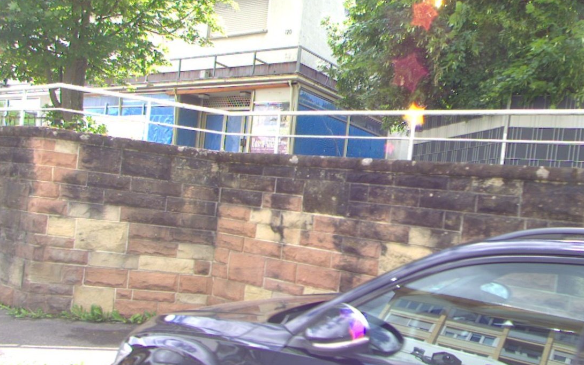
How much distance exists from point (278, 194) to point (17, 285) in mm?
2845

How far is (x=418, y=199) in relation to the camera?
14.5 ft

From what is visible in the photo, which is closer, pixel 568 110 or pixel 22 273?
pixel 568 110

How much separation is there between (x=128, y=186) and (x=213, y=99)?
1150cm

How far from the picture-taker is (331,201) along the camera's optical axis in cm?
498

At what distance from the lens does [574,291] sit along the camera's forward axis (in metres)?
1.49

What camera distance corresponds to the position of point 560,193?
3662 mm

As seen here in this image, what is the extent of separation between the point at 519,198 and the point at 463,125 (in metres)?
3.92

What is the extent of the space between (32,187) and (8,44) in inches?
166

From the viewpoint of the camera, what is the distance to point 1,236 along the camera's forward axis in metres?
6.12

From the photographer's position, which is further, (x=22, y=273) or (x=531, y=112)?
(x=22, y=273)

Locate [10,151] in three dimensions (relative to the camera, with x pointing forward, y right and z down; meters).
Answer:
(6.11, -2.92, -0.28)

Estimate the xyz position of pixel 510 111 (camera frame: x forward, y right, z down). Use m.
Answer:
(4.15, 1.78, -0.56)

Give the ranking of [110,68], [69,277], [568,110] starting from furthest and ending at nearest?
[110,68] > [69,277] > [568,110]

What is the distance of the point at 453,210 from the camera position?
4.21 m

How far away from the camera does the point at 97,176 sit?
19.0ft

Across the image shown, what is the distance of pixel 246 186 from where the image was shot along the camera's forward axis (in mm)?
5660

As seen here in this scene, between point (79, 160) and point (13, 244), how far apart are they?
1.12 metres

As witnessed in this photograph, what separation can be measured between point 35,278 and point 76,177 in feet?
3.48

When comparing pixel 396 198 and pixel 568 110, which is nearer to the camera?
pixel 568 110

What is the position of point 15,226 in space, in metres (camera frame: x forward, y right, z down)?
(5.92, -2.83, 0.46)

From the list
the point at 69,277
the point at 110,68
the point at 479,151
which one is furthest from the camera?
the point at 110,68

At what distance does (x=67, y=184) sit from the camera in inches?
228
